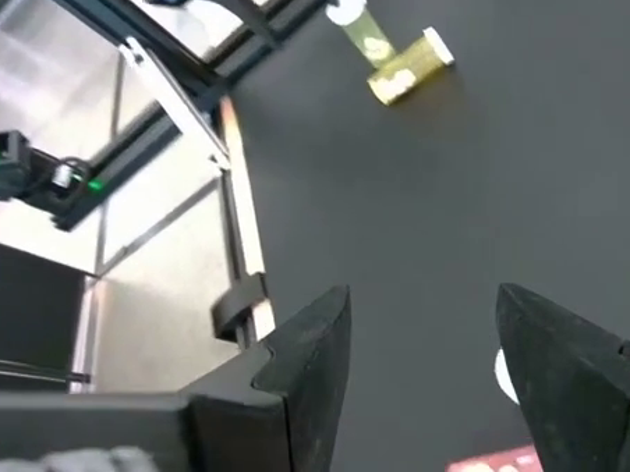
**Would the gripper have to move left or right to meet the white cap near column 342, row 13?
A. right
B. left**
B.

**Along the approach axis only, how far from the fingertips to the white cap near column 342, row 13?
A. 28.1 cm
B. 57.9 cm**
A.

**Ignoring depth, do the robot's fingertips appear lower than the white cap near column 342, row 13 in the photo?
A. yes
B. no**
A.

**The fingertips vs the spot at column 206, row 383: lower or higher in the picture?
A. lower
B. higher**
B.

